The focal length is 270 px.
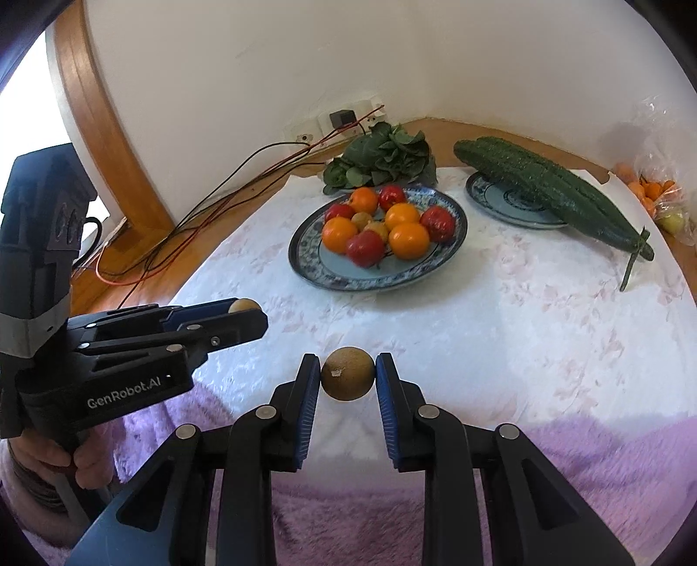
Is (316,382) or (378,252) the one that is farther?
(378,252)

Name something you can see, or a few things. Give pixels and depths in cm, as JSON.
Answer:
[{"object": "blue patterned plate", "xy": [349, 281], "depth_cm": 22.6}]

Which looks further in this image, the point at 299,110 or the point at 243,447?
the point at 299,110

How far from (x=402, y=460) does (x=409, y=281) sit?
0.466 feet

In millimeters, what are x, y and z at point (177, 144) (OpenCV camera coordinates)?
(-386, -333, 445)

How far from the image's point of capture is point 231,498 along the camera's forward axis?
4.4 cm

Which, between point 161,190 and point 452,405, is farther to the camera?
point 161,190

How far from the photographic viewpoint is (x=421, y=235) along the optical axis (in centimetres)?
20.8

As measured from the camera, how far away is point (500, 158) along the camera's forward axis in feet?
0.77

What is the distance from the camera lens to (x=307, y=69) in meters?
0.47

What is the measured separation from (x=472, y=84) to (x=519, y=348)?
631mm

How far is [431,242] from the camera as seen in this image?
0.23 metres

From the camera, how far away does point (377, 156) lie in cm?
31.1

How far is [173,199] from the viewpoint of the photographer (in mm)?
512

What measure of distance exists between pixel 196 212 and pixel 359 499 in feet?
2.14

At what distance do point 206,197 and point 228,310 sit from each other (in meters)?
0.52

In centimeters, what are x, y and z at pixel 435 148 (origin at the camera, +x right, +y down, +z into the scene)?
(16.6, -27.4, 43.9)

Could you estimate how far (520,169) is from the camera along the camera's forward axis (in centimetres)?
21.1
